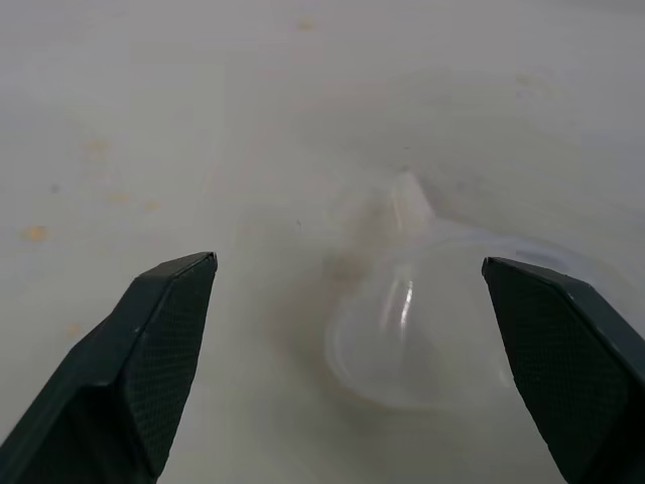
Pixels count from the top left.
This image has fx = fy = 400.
<question>If I'm looking through this camera, how far away is the surface at x=156, y=463?</question>
<answer>67 millimetres</answer>
<question>What is the distance between the camera and the surface at x=556, y=456?</question>
<answer>71 millimetres</answer>
<question>Range to the surface at x=567, y=415?</question>
<answer>67 millimetres</answer>
<question>From the camera, how far is the surface at x=313, y=278?</question>
<answer>148 millimetres</answer>
<question>Roughly how far is the surface at x=313, y=278 from the surface at x=150, y=314 in the actual scene?</question>
<answer>87 millimetres</answer>
<question>How far does the surface at x=97, y=378 lie from the point of view of this shot?</question>
<answer>56 millimetres</answer>
<question>What depth would a depth sensor at the camera report for the surface at x=170, y=323?</question>
<answer>70 millimetres</answer>
